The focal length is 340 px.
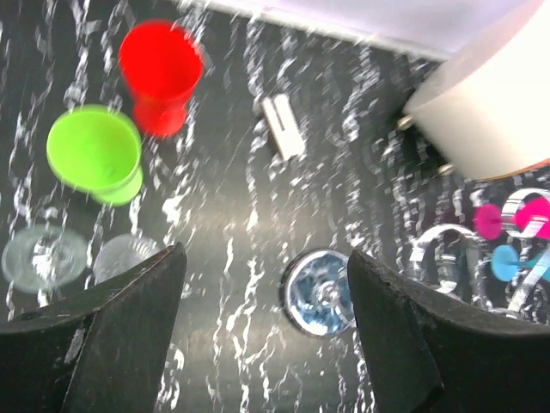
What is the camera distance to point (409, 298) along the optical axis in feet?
0.284

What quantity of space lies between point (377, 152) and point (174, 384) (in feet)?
1.688

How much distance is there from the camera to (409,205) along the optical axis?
2.095ft

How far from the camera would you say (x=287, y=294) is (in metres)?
0.529

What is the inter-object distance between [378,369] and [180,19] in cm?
58.7

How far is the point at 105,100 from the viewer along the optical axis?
49.0 centimetres

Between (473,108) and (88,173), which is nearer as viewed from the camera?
(88,173)

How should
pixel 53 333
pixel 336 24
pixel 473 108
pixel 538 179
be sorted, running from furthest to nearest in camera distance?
pixel 538 179 > pixel 336 24 > pixel 473 108 > pixel 53 333

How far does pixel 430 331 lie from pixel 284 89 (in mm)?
560

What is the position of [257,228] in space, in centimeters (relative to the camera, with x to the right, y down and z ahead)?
(-1.8, 3.1, 54.2)

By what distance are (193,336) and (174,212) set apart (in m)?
0.186

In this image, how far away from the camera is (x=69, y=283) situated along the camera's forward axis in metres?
0.444

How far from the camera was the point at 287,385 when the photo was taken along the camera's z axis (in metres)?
0.531

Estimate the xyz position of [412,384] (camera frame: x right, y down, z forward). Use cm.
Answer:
(3.5, 4.3, 8.1)

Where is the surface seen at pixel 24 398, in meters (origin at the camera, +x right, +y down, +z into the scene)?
(-0.042, 0.033, 0.057)

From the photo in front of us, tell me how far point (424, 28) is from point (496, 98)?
0.896ft

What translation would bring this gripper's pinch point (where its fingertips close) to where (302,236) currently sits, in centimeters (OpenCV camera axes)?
(5.7, 2.7, 41.5)

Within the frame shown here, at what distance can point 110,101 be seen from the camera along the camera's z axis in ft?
1.614

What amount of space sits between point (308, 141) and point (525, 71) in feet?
1.031

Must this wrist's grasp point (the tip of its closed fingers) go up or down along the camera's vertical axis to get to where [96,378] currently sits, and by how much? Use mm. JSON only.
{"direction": "down", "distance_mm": 19}

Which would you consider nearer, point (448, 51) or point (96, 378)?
point (96, 378)

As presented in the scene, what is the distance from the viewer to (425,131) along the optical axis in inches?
23.35

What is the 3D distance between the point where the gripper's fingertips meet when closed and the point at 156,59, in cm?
33.2

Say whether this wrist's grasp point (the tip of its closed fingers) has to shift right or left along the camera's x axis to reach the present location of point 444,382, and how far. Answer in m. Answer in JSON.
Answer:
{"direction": "right", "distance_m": 0.037}

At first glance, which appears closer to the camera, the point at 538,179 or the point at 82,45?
the point at 82,45

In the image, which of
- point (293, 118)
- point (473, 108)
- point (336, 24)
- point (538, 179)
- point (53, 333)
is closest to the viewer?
point (53, 333)

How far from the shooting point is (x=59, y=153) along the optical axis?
32.8 centimetres
